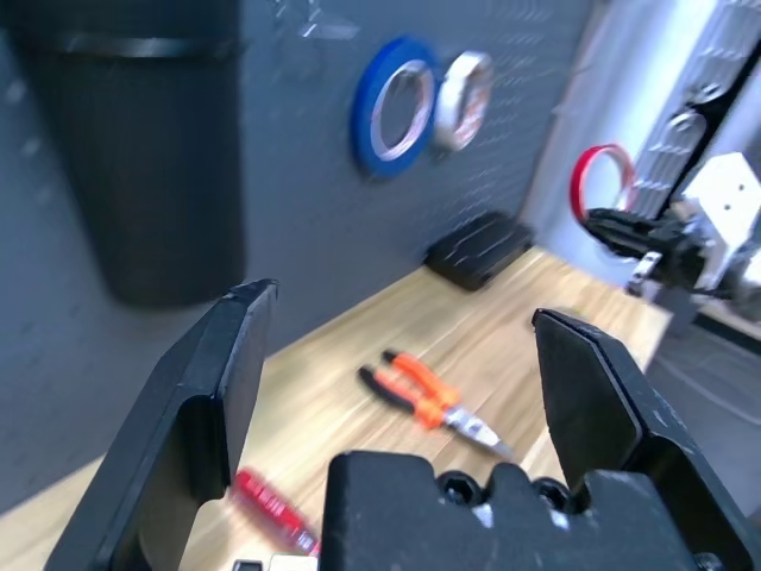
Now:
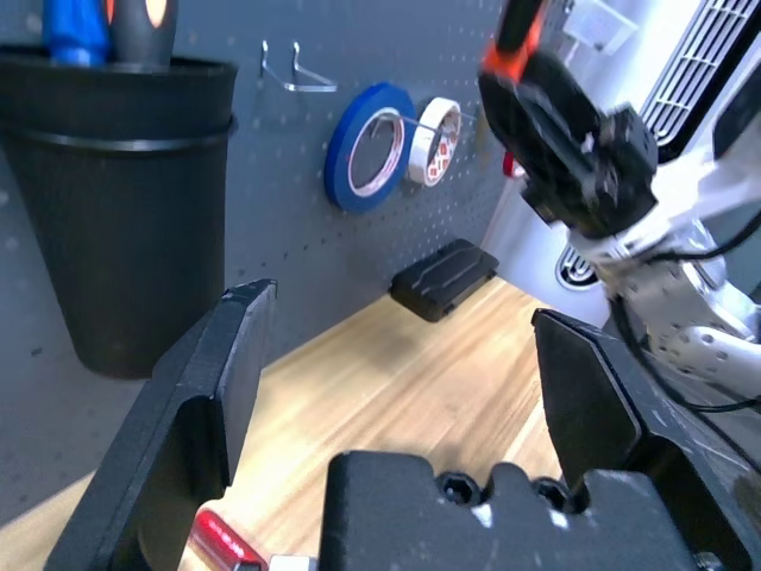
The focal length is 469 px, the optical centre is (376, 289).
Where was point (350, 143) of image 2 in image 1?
[374, 100]
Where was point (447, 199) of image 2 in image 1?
[479, 166]
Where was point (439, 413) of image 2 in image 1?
[479, 380]
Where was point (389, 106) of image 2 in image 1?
[414, 58]
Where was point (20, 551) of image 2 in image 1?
[74, 506]
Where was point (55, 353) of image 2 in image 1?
[92, 310]
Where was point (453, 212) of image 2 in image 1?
[487, 181]
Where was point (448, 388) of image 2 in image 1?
[488, 355]
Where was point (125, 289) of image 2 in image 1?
[142, 212]
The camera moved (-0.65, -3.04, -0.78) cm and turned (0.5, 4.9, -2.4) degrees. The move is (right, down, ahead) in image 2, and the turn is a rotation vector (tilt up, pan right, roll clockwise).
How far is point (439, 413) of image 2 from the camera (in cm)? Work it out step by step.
Same point in image 1: (479, 380)
Lens distortion: small
Corrected for the turn = (479, 380) rotated by (-0.5, -4.9, 2.4) degrees = (434, 386)
Shift in y = 386 - 413 = -27 px
Pixels from centre = 386 - 289 = 97 px
Depth = (focal length × move down - pixels from centre × move ahead) / shift = (469 × (-3.04) - 97 × (-0.78)) / (-27) = (-1425.76 - (-75.66)) / (-27) = -1350.1 / (-27) = 50.0 cm
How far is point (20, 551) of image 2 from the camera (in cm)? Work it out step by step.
Same point in image 1: (74, 506)
Lens distortion: small
Corrected for the turn = (74, 506) rotated by (-0.5, -4.9, 2.4) degrees = (3, 510)
Shift in y = 510 - 551 = -41 px
Pixels from centre = 510 - 289 = 221 px
Depth = (focal length × move down - pixels from centre × move ahead) / shift = (469 × (-3.04) - 221 × (-0.78)) / (-41) = (-1425.76 - (-172.38)) / (-41) = -1253.38 / (-41) = 30.6 cm
